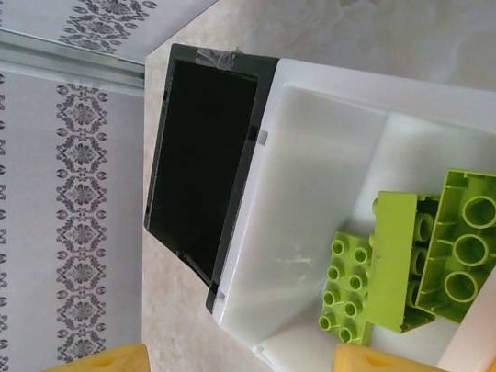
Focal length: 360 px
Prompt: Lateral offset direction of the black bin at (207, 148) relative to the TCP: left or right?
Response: Left.

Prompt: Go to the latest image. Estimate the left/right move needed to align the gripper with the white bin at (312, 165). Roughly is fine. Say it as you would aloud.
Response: Right: four centimetres.

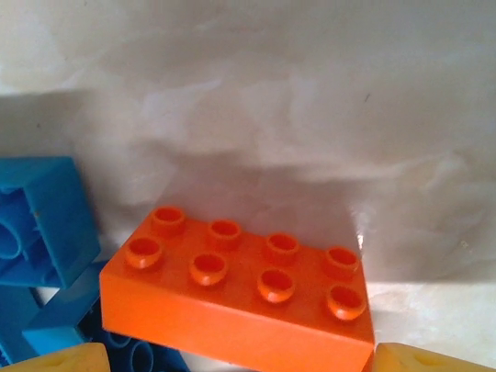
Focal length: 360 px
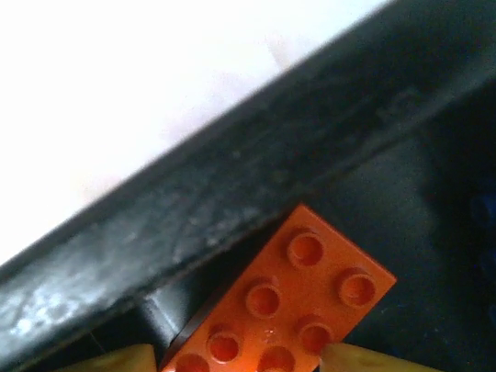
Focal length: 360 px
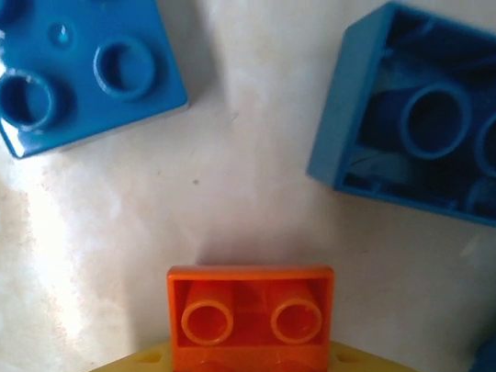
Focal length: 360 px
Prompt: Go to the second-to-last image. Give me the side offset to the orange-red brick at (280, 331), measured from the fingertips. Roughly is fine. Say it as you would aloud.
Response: Right: one centimetre.

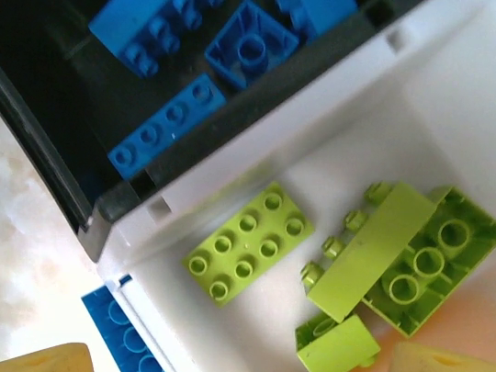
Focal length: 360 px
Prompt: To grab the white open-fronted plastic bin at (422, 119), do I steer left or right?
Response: Right.

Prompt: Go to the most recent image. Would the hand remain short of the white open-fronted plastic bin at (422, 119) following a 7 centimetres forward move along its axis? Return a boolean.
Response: True

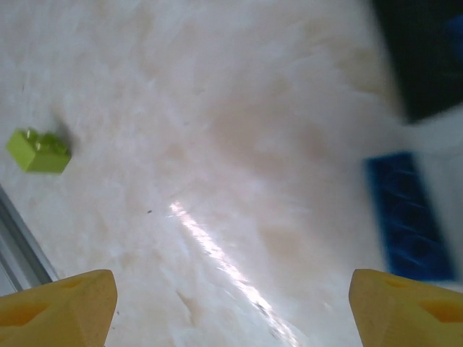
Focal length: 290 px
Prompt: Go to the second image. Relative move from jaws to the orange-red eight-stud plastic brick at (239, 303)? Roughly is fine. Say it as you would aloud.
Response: Left: zero centimetres, then up: two centimetres, then back: zero centimetres.

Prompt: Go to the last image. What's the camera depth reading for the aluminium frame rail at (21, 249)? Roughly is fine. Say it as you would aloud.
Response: Twenty-six centimetres.

